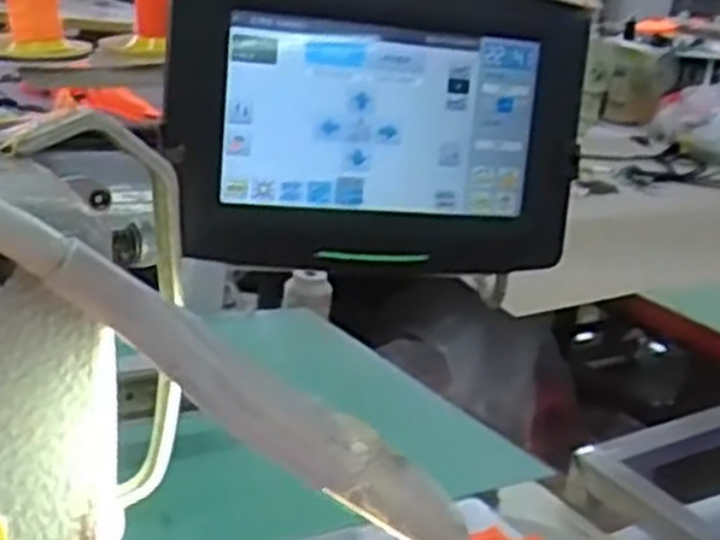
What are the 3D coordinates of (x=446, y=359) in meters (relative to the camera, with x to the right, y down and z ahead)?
(0.118, 0.123, 1.314)

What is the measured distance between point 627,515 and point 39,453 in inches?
26.64

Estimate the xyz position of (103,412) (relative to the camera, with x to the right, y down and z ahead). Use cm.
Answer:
(-5.1, 2.8, 18.8)

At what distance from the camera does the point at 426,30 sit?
0.453 metres

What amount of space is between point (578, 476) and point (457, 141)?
1.466ft

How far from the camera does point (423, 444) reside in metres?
0.812

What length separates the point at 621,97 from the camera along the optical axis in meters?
2.313

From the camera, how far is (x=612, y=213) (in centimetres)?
167.1

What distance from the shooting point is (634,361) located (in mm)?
2540

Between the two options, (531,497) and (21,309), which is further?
(531,497)

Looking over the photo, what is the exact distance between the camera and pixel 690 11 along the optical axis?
2682mm

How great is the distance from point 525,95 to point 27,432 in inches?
13.83

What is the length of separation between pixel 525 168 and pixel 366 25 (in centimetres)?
10.8

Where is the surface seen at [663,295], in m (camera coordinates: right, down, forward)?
(0.685, 0.059, 2.198)

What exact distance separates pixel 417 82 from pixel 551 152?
0.080 m

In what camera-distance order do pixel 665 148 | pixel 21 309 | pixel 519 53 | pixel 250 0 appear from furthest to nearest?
pixel 665 148 > pixel 519 53 > pixel 250 0 > pixel 21 309

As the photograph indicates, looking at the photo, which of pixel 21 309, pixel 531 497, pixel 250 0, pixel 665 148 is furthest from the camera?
pixel 665 148

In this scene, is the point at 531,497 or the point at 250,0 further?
the point at 531,497

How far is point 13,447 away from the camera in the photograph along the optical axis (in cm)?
17.7

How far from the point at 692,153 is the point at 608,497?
1.347m

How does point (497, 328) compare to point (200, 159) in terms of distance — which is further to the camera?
point (497, 328)

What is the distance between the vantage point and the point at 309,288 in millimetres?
918

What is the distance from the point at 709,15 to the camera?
8.361 ft
